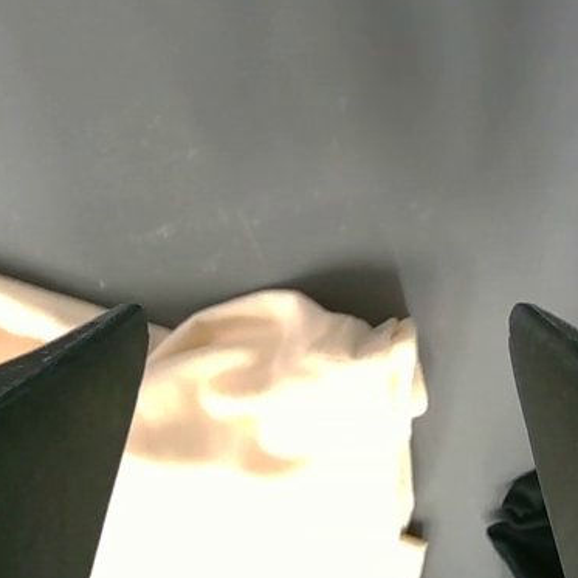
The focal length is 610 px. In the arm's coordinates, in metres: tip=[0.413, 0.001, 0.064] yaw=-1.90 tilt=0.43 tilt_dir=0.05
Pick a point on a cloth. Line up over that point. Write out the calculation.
Cloth: at (265, 481)
Where the gripper would land: (353, 232)
Error right in the image ≈ -0.034 m
Error up in the image ≈ -0.117 m
Image right, in the arm's axes = (cos(yaw), sin(yaw)) = (cos(-1.90), sin(-1.90)) = (-0.323, -0.946)
Image up, in the arm's axes = (-sin(yaw), cos(yaw)) = (0.946, -0.323)
Move = error right × image right + error up × image up = -0.034 × (-0.323, -0.946) + (-0.117) × (0.946, -0.323) = (-0.100, 0.070) m
Target = tip + move = (0.413, 0.001) + (-0.100, 0.070) = (0.313, 0.071) m
Length of the move = √((-0.100)² + 0.070²) = 0.122 m
Lined up to begin with (within 0.02 m)? 0.122 ≥ 0.02, so no
